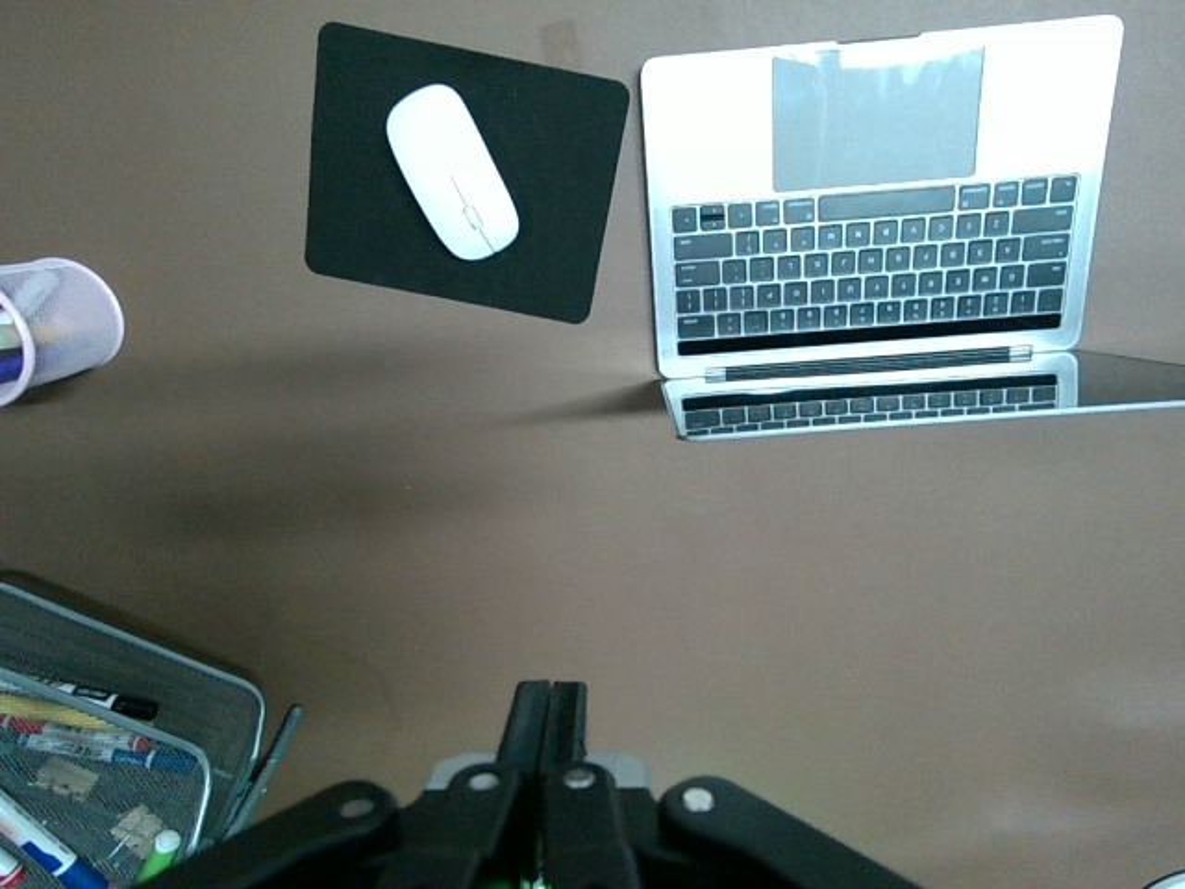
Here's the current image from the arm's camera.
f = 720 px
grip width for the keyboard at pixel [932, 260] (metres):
0.100
